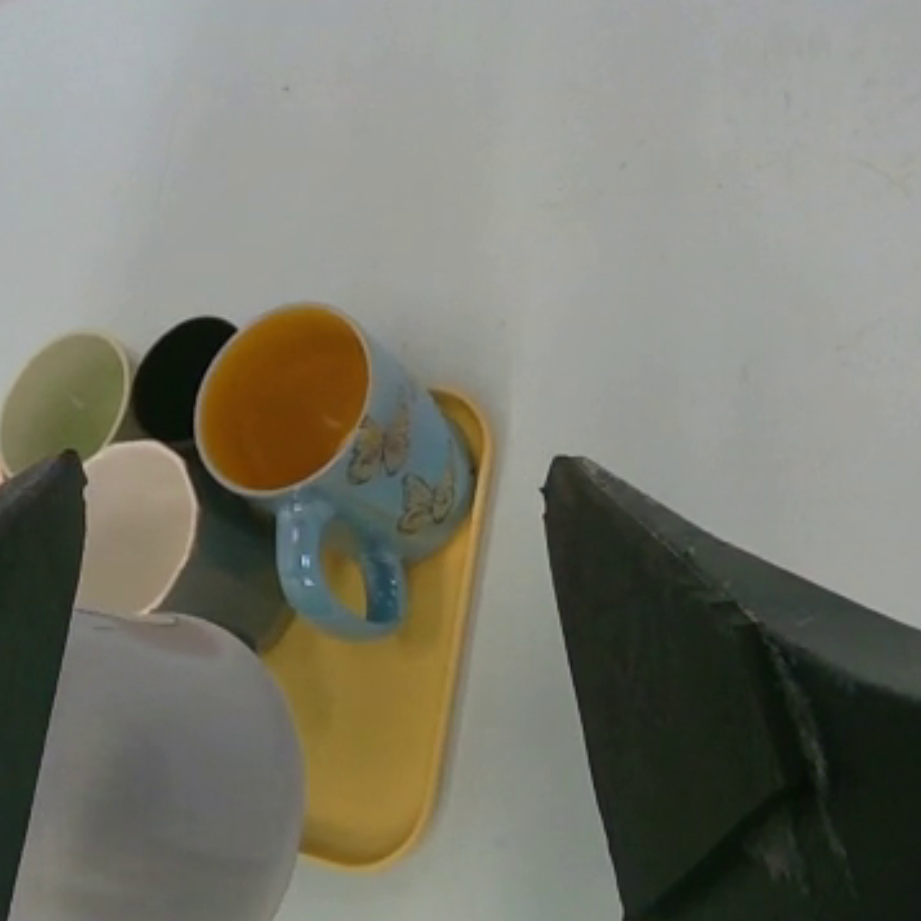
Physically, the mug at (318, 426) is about 127 mm in length.
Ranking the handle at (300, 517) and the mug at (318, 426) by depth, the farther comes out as the mug.
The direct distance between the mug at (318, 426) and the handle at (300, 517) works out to 98 mm.
